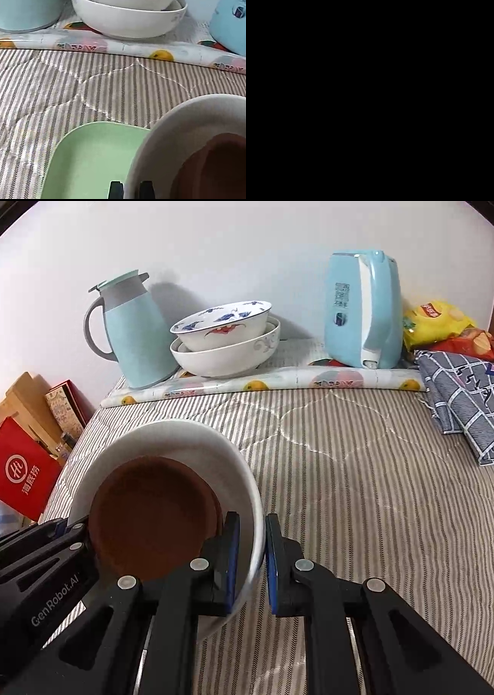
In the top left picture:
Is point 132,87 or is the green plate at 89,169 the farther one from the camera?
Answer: Point 132,87
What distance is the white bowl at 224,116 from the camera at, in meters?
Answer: 0.127 metres
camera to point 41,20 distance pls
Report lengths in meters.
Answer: 0.369 metres
